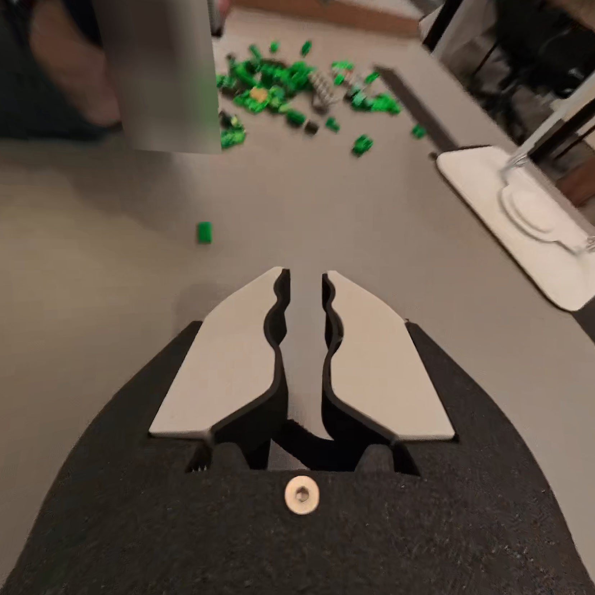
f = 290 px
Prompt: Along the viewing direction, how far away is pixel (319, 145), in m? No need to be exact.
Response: roughly 0.29m

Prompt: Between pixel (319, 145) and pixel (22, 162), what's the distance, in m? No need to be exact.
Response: roughly 0.23m

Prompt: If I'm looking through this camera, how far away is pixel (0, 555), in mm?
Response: roughly 114mm

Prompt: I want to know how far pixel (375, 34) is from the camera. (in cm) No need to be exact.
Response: roughly 48cm

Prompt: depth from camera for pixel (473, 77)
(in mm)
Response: roughly 2432mm

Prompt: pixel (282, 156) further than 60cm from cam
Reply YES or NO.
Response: NO

